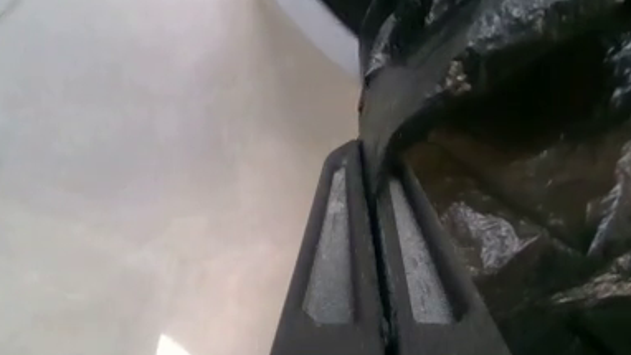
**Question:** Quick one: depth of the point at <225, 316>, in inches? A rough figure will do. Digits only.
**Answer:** 17

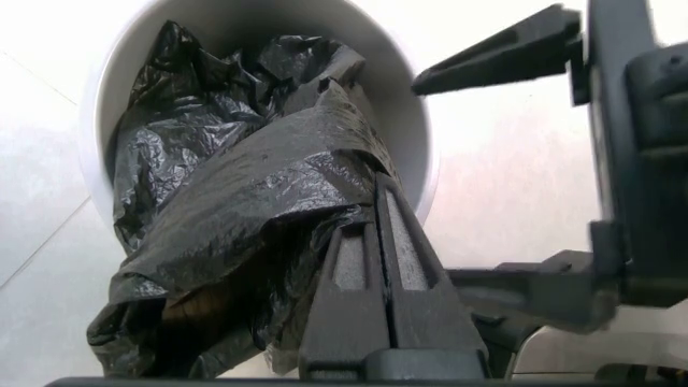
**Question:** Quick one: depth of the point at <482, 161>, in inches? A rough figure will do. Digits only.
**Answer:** 22

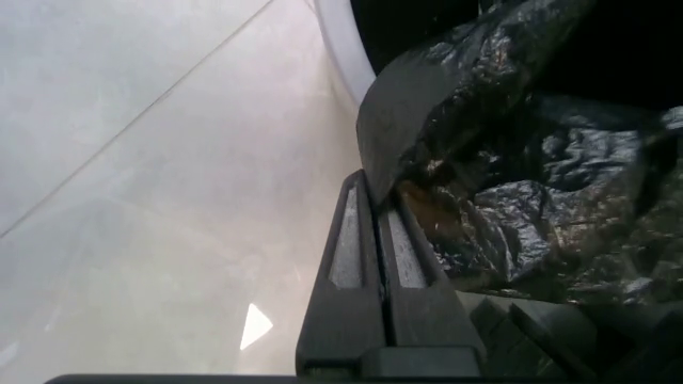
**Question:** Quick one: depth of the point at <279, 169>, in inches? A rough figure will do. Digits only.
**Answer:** 15

